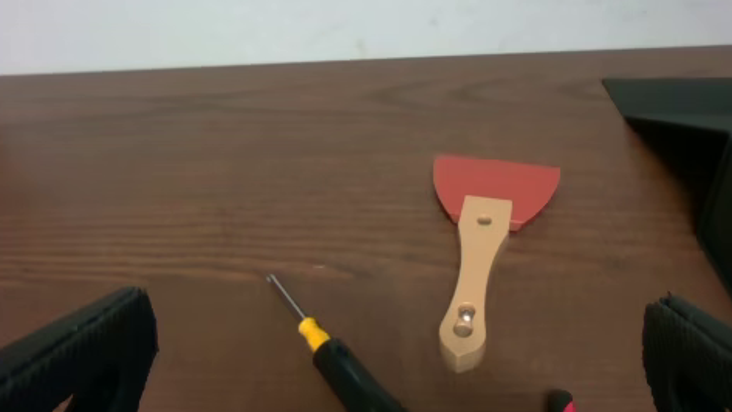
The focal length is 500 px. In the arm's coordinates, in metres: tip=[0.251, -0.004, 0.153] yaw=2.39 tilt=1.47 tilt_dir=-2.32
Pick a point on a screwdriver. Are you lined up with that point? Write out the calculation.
Screwdriver: pixel (356, 394)
Where the gripper would land, going straight down: below the picture
Error right in the picture ≈ -0.029 m
Error up in the picture ≈ 0.077 m
Picture right, in the arm's axes = (cos(yaw), sin(yaw)) = (cos(2.39), sin(2.39)) = (-0.731, 0.683)
Picture up, in the arm's axes = (-sin(yaw), cos(yaw)) = (-0.683, -0.731)
Move = error right × picture right + error up × picture up = -0.029 × (-0.731, 0.683) + 0.077 × (-0.683, -0.731) = (-0.031, -0.076) m
New position = tip + move = (0.251, -0.004) + (-0.031, -0.076) = (0.220, -0.080) m
Length of the move = √((-0.031)² + (-0.076)²) = 0.082 m
Lined up (within 0.02 m)? 0.082 ≥ 0.02, so no
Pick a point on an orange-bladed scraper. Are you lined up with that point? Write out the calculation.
Orange-bladed scraper: pixel (494, 192)
Where the gripper would land, going straight down: below the picture
Error right in the picture ≈ 0.060 m
Error up in the picture ≈ 0.226 m
Picture right, in the arm's axes = (cos(yaw), sin(yaw)) = (cos(2.39), sin(2.39)) = (-0.731, 0.683)
Picture up, in the arm's axes = (-sin(yaw), cos(yaw)) = (-0.683, -0.731)
Move = error right × picture right + error up × picture up = 0.060 × (-0.731, 0.683) + 0.226 × (-0.683, -0.731) = (-0.198, -0.124) m
New position = tip + move = (0.251, -0.004) + (-0.198, -0.124) = (0.053, -0.128) m
Length of the move = √((-0.198)² + (-0.124)²) = 0.234 m
Lined up (within 0.02 m)? 0.234 ≥ 0.02, so no
